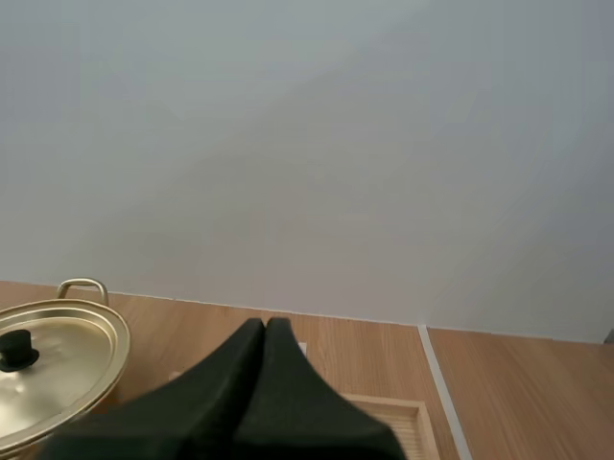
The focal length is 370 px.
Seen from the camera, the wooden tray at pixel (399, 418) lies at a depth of 36.8 cm.
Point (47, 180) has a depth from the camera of 44.6 cm.
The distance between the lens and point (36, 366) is 30.3 cm.
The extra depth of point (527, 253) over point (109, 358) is 12.8 cm.
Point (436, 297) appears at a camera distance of 49.3 cm.
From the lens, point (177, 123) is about 40.3 cm away.
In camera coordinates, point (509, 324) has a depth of 50.7 cm.
